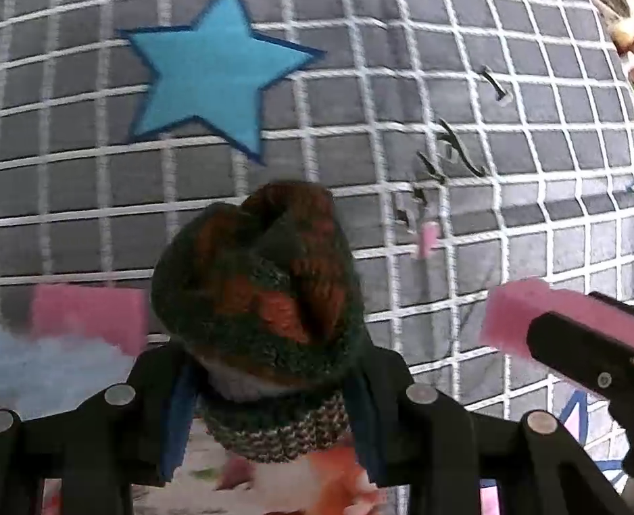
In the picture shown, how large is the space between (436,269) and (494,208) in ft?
0.197

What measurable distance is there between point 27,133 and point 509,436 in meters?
0.292

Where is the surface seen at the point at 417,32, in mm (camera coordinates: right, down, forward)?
(75, -155, 256)

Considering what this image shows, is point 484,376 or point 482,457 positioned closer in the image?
point 482,457

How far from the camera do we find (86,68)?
0.727 ft

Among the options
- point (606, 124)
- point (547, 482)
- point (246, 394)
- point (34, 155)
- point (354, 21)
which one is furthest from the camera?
point (606, 124)

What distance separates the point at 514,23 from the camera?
270 millimetres

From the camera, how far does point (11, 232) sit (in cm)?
21.3

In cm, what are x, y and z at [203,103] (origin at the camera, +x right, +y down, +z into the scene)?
(-6.9, -9.4, 23.5)

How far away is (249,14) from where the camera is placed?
23.9 cm

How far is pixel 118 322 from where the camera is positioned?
207mm

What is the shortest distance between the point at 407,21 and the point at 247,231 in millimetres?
240

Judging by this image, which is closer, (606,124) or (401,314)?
(401,314)

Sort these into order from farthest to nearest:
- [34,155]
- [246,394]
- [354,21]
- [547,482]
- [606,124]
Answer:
1. [606,124]
2. [354,21]
3. [34,155]
4. [246,394]
5. [547,482]

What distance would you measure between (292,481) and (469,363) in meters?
0.144

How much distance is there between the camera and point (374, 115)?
0.251 metres

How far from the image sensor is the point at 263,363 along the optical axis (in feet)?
0.247

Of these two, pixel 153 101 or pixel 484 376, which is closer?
pixel 153 101

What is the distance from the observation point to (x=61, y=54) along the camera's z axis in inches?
8.59

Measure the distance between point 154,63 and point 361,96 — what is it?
136 mm

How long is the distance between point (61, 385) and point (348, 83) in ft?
0.790

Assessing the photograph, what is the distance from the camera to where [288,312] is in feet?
0.259

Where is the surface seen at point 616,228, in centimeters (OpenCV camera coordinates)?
(25.2, -1.5, 28.1)
